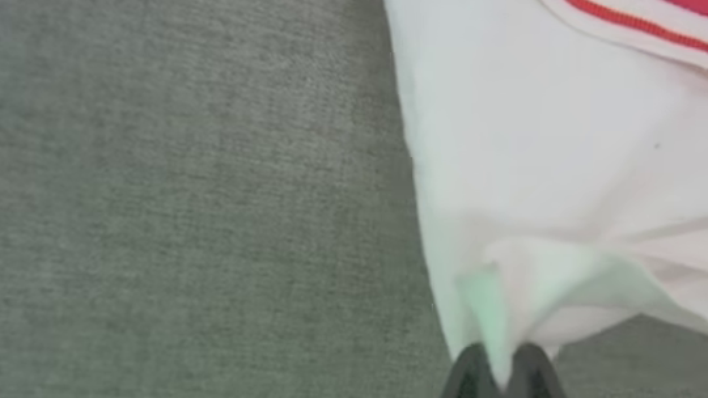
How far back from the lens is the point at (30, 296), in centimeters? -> 14.3
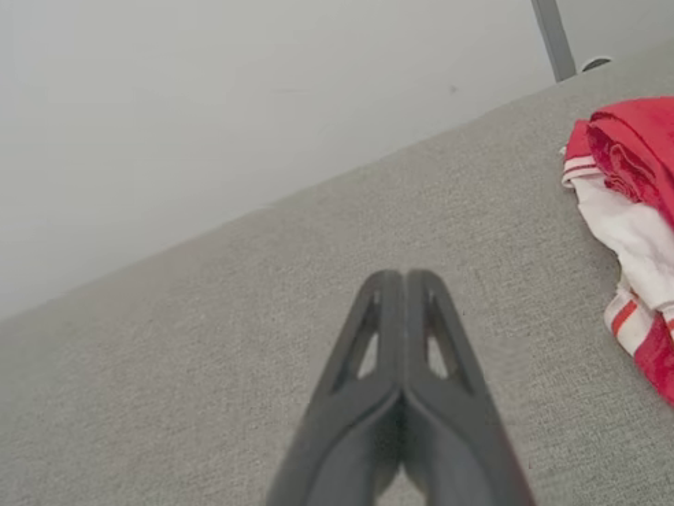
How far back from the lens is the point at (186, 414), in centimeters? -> 33.5
